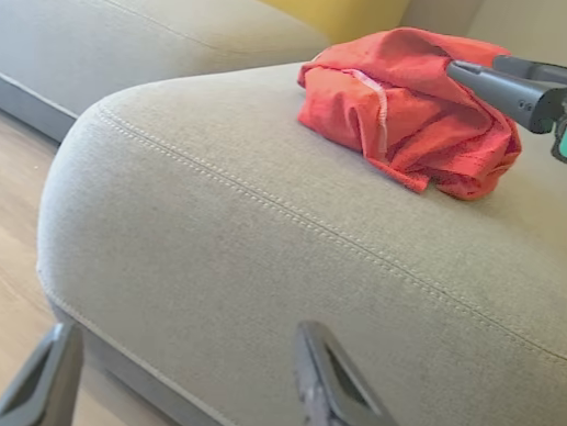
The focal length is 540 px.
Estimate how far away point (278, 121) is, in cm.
52.5
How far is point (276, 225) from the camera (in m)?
0.447
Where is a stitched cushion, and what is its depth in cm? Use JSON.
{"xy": [226, 231], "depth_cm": 46.5}
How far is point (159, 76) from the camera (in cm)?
93.2
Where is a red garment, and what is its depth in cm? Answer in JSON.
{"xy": [387, 104], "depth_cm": 46.0}
